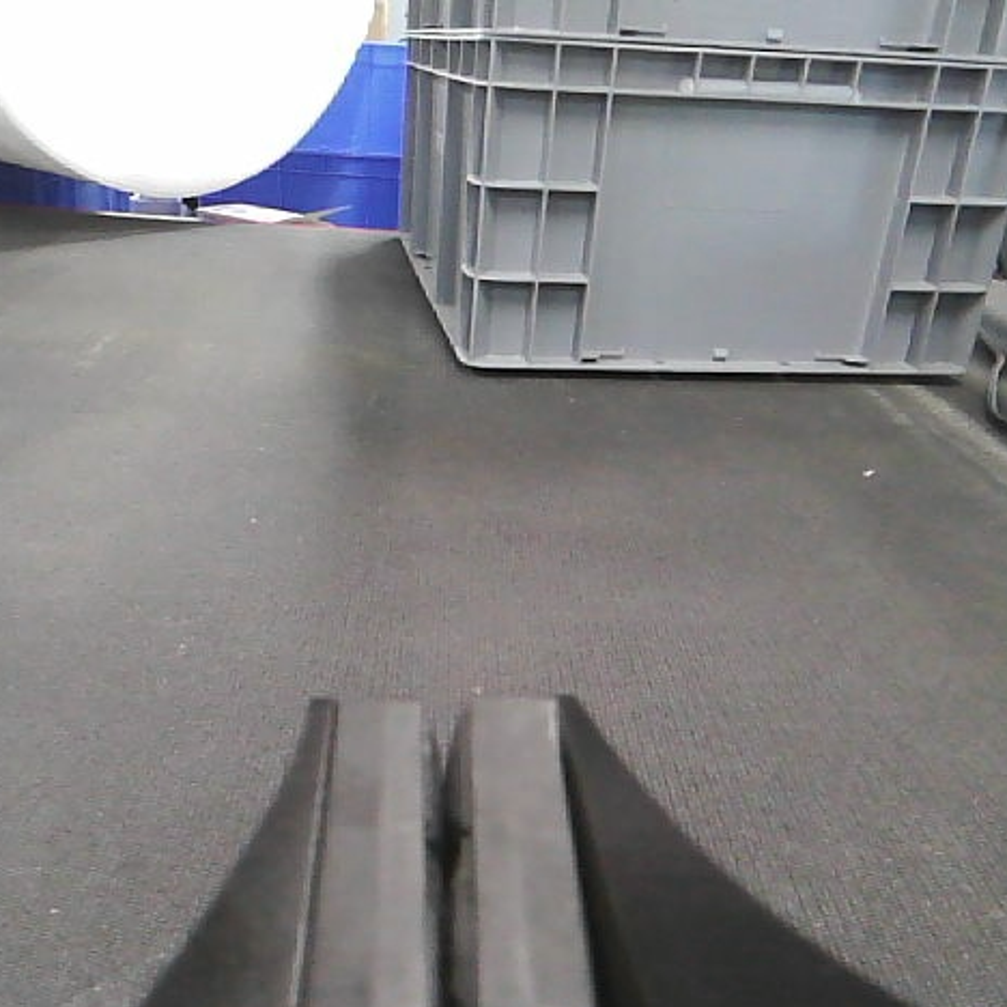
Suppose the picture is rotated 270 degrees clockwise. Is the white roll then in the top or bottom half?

bottom

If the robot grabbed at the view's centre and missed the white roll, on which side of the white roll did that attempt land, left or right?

right

